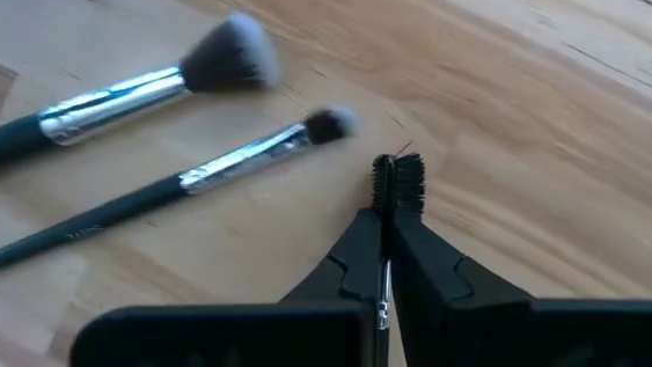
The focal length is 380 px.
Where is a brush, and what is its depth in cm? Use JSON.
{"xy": [231, 61], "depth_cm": 10.0}
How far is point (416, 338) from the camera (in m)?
0.07
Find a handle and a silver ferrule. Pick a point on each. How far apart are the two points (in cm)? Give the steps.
Handle: at (14, 140), depth ~ 11.0 cm
Silver ferrule: at (99, 108), depth ~ 10.8 cm
Offset in the image plane ~ 2.8 cm
Depth offset = 11.0 - 10.8 = 0.2 cm
Total distance = sqrt(offset in the image plane**2 + depth offset**2) = sqrt(2.8**2 + 0.2**2) = 2.8 cm
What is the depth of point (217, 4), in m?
0.12
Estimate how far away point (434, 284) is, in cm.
6.5
